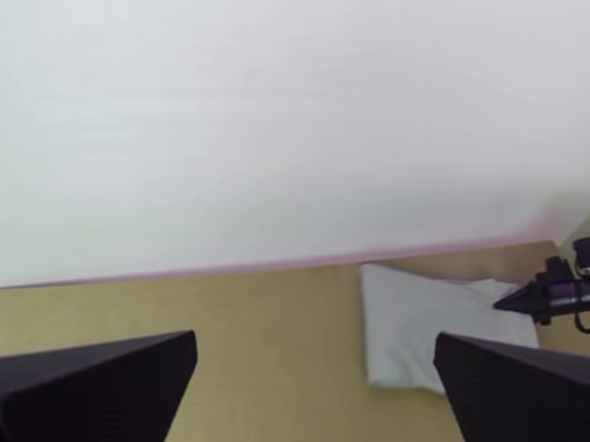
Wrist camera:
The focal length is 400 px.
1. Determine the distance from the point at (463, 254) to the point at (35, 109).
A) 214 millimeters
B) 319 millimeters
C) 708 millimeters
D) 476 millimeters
C
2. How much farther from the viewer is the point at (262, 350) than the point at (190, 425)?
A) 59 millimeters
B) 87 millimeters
B
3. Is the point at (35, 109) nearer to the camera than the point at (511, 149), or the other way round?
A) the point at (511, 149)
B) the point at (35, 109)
B
